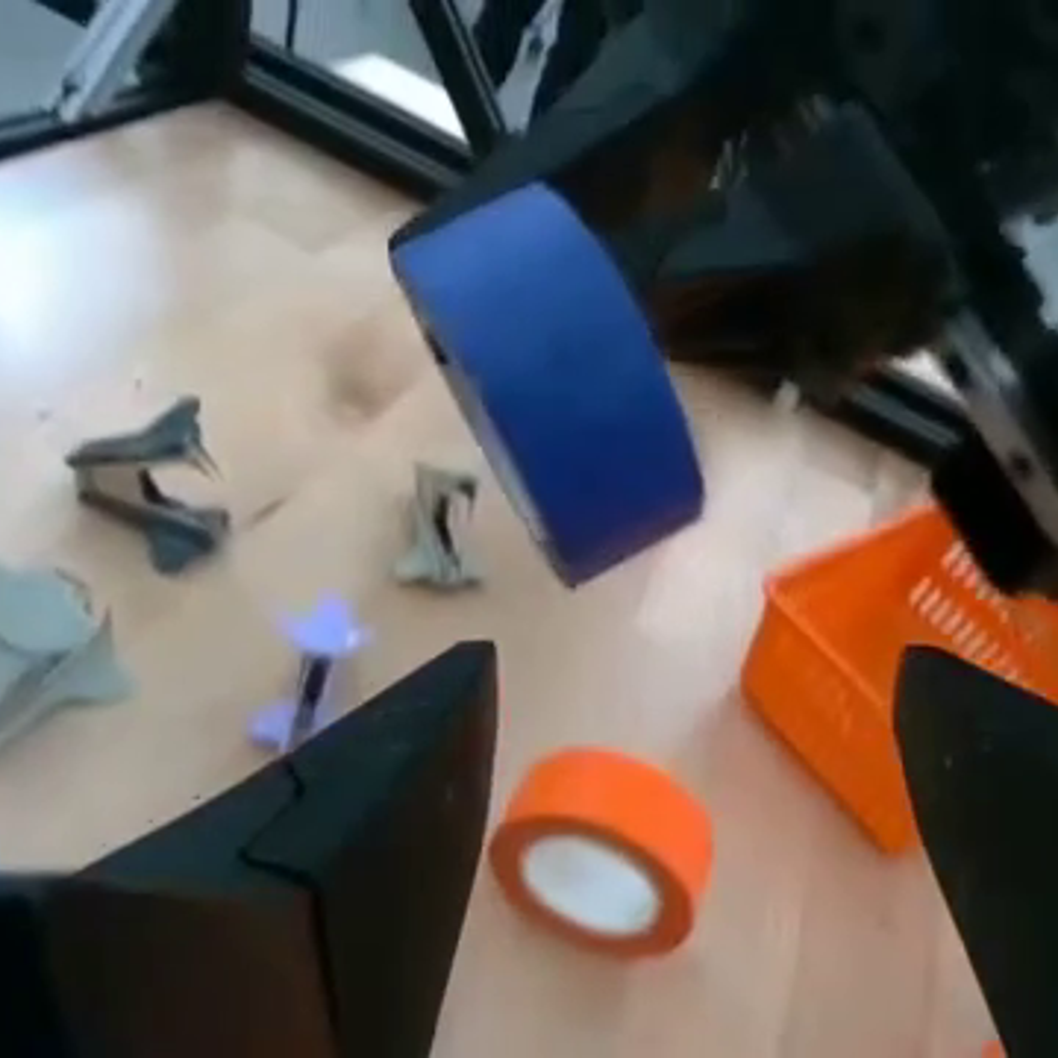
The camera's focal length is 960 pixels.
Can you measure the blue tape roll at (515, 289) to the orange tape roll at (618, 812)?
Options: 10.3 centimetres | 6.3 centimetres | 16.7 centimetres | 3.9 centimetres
16.7 centimetres
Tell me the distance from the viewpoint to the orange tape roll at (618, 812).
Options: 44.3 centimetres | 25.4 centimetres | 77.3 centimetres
25.4 centimetres
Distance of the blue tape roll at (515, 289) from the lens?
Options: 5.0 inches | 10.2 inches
5.0 inches
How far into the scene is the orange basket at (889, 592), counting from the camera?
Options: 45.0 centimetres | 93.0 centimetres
45.0 centimetres
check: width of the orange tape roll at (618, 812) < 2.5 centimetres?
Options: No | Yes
No
